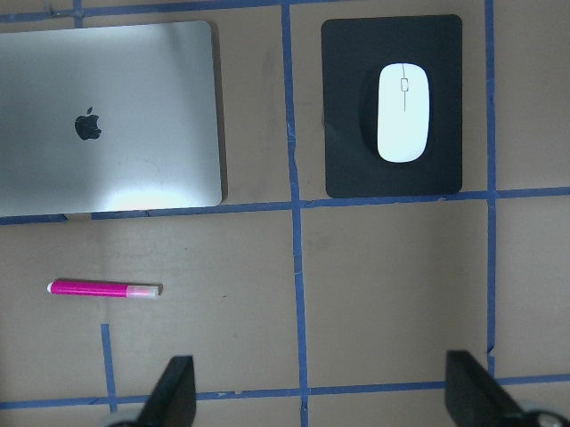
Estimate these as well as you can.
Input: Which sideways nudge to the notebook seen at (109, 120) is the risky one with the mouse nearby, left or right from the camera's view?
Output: right
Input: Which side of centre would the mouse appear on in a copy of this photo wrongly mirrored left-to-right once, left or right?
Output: left
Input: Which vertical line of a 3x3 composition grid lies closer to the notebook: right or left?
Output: left
